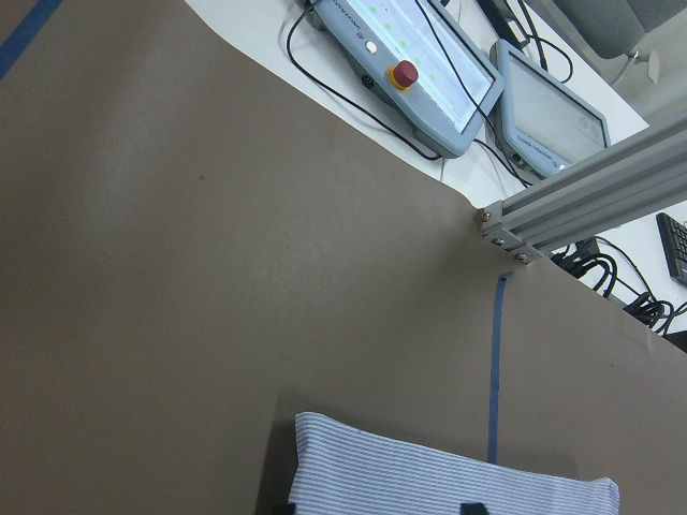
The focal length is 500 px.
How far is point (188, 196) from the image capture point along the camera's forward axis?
0.307m

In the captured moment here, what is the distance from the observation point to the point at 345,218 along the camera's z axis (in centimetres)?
37.6

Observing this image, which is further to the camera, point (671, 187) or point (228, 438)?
point (671, 187)

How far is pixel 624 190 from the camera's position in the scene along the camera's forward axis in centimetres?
37.9

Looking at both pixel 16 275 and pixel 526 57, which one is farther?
pixel 526 57

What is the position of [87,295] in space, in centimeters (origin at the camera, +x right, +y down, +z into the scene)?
(-13.1, 1.8, 25.5)

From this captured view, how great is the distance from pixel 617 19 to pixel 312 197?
6.844 feet

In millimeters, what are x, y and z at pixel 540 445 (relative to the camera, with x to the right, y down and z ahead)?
(165, 156, 419)

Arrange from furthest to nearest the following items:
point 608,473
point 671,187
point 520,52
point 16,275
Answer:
point 520,52 → point 608,473 → point 671,187 → point 16,275

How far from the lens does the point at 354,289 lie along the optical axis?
359 mm

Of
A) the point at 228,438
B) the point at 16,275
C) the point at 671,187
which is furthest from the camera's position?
the point at 671,187

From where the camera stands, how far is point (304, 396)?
0.307 meters

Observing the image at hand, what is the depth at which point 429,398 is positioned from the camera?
1.198 feet

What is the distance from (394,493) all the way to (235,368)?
125 mm

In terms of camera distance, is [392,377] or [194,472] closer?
[194,472]

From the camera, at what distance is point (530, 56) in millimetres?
895

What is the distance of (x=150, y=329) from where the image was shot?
0.879 ft

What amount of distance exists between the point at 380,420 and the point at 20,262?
0.752 ft

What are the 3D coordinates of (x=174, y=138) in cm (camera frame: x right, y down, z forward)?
(-10.7, -7.6, 31.4)

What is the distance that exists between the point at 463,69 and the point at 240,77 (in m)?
0.433

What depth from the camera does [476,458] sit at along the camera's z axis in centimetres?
37.2

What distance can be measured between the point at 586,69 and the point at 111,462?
1140mm

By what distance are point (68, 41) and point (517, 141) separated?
23.47 inches
